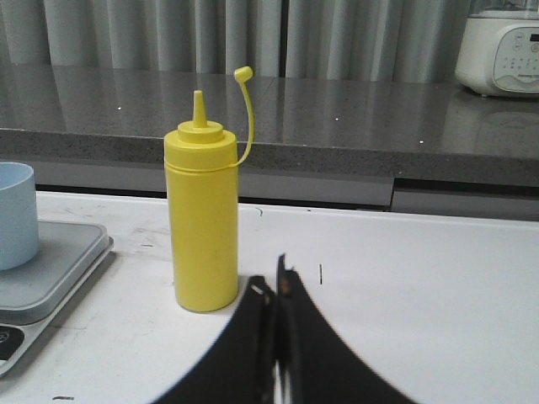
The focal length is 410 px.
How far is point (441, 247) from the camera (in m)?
0.516
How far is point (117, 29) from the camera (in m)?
1.137
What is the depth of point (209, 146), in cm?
33.5
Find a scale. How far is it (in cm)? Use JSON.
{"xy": [36, 288], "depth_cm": 36.4}
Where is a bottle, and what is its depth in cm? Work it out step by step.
Location: (200, 151)
Opposite edges: (167, 188), (237, 188)
Span in pixels = 237 − 167 = 70 px
Physical span ≈ 6.0 cm
Distance = focal length × physical span / span in pixels = 410 × 6.0 / 70 = 35.1 cm
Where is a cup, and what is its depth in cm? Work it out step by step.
Location: (19, 236)
Opposite edges: (19, 163), (19, 265)
Span in pixels = 265 − 163 = 102 px
Physical span ≈ 9.6 cm
Distance = focal length × physical span / span in pixels = 410 × 9.6 / 102 = 38.6 cm
